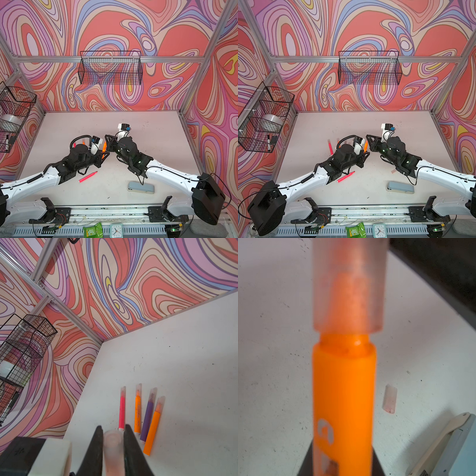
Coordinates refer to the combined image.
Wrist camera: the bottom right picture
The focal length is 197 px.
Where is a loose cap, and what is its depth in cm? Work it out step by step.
Location: (390, 398)
Edge pixels: (388, 412), (391, 385)
Span in pixels = √((391 − 388)² + (412 − 385)²) = 27 px
Real span ≈ 4.1 cm
Depth = focal length × real span / span in pixels = 197 × 4.1 / 27 = 29.9 cm
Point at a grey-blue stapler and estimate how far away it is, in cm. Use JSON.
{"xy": [457, 460], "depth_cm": 23.3}
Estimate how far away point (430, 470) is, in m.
0.262
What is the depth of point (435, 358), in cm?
40.8
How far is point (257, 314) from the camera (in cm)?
31.1
